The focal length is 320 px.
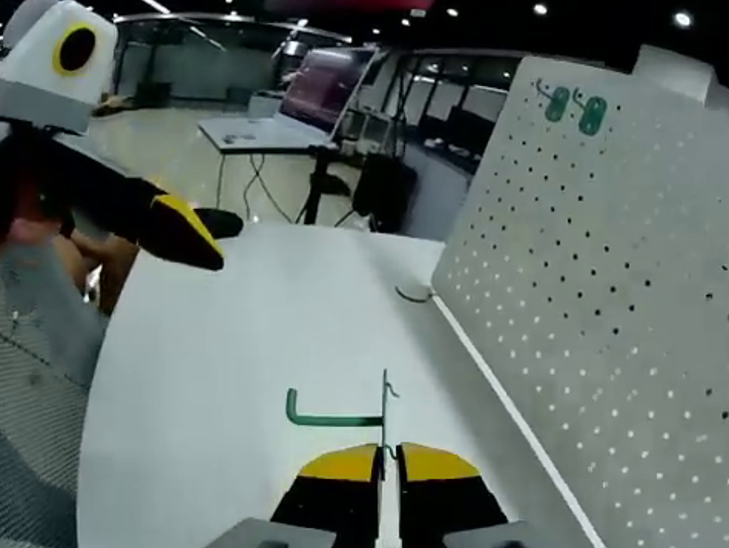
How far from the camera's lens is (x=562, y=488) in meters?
0.228

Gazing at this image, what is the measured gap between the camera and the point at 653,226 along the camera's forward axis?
18.3 cm

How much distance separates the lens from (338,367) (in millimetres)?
313

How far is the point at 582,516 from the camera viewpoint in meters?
0.196

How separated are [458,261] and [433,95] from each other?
530.0cm

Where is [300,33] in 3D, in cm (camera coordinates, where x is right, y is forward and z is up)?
(-122.0, 449.5, 427.1)

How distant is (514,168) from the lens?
335 millimetres

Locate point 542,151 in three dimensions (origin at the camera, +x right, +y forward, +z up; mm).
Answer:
(190, 297, 137)

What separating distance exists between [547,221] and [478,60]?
5.072 metres

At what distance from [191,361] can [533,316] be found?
34.2 centimetres

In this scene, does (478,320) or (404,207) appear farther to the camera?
(404,207)

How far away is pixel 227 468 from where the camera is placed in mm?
193

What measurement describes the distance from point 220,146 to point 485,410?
60.5 centimetres

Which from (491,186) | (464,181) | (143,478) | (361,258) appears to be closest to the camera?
(143,478)

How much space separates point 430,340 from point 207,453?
284mm

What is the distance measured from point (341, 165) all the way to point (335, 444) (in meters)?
4.317

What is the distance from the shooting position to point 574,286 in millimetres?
258

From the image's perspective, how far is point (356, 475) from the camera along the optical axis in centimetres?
7.9

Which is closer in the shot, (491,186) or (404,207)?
(491,186)

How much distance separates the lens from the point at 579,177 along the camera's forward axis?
25.4cm

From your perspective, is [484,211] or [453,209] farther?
[453,209]

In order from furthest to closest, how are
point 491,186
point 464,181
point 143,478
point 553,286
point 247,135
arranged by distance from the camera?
1. point 464,181
2. point 247,135
3. point 491,186
4. point 553,286
5. point 143,478

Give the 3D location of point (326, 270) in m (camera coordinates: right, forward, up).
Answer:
(-0.055, 0.461, 0.005)
